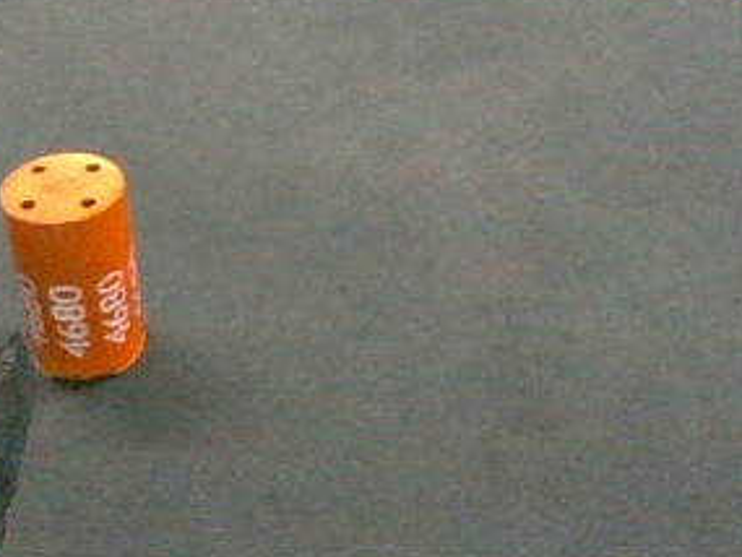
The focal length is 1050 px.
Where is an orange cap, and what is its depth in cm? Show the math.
Pixel: (74, 266)
Edges: (56, 155), (91, 381)
Apparent size = √((91 − 56)² + (381 − 155)²) = 229 px
Real size ≈ 8.8 cm
Distance = focal length × real size ÷ apparent size = 1050 × 8.8 ÷ 229 = 40.3 cm
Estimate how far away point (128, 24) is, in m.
0.70
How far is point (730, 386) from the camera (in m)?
0.41
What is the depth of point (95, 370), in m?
0.40
